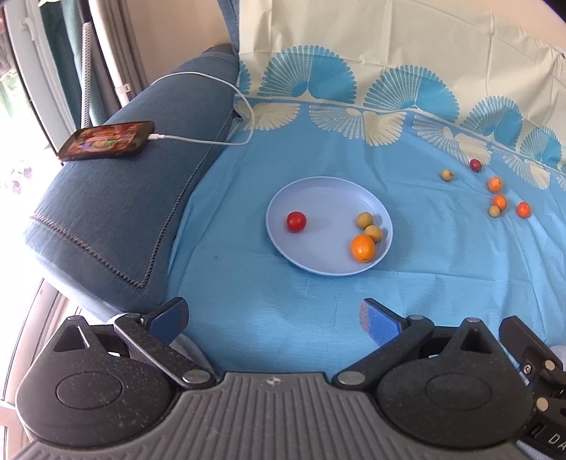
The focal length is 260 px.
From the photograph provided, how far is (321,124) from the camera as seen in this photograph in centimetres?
58.1

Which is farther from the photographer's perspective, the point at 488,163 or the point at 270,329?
the point at 488,163

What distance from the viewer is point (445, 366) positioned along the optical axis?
0.054 m

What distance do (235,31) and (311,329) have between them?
721mm

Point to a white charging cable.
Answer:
[212, 142]

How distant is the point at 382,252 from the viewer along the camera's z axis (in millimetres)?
348

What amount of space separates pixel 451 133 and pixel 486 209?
0.259 meters

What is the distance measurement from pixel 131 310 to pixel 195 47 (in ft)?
2.864

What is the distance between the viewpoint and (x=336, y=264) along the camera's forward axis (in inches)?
13.98

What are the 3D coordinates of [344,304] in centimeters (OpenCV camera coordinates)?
(8.8, 8.7, 32.3)

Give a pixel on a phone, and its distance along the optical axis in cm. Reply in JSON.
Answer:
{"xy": [107, 140], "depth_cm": 29.7}

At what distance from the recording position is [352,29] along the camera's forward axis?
1.564 ft

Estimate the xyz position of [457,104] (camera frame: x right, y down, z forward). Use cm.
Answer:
(47.0, -34.3, 49.5)

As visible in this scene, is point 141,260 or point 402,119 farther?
point 402,119

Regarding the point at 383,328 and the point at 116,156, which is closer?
the point at 383,328

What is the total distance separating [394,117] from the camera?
55.9 cm

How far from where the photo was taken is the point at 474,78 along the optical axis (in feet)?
1.508

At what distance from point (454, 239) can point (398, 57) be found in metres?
0.474

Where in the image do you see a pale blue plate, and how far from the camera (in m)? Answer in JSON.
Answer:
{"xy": [318, 191], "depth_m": 0.435}

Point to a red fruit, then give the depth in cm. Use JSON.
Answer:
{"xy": [296, 221], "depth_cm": 38.0}

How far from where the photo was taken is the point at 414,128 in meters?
0.551
